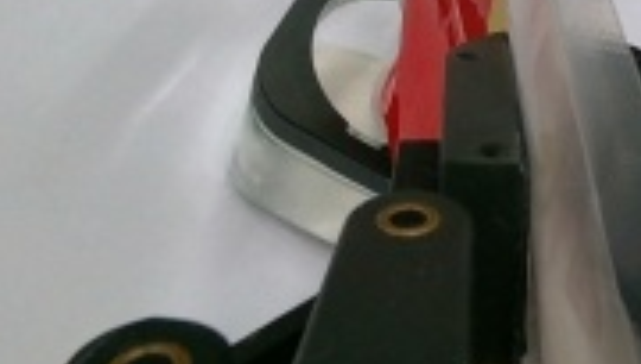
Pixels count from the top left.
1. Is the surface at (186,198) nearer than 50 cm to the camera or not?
yes
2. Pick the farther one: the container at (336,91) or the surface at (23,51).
the surface at (23,51)
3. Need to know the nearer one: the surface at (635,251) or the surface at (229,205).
the surface at (635,251)
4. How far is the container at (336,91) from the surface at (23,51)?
13 cm
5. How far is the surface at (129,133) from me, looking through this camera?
29 cm
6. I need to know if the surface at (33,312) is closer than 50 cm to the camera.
yes
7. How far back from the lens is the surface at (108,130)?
29 cm
